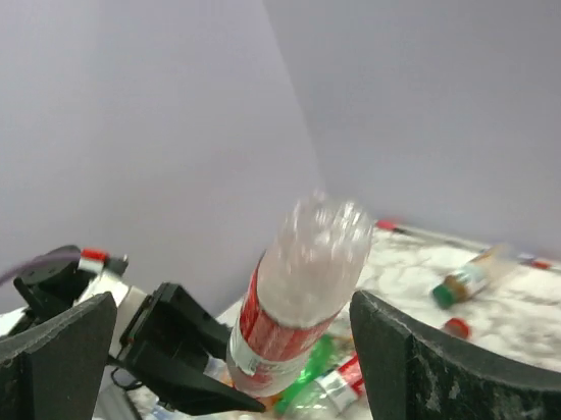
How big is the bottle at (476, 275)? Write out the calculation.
Real size ≈ 16.7 cm
Edge pixels: (437, 301), (512, 252)
Size in the image = √((512 - 437)² + (301 - 252)²) = 90 px
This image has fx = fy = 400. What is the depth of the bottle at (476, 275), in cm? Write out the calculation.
Distance from the camera = focal length × real size / size in the image = 400 × 16.7 / 90 = 74.2 cm
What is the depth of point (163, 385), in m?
0.325
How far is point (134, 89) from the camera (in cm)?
77.5
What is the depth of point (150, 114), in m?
0.805
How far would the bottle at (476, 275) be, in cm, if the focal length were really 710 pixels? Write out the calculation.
Distance from the camera = focal length × real size / size in the image = 710 × 16.7 / 90 = 131.7 cm
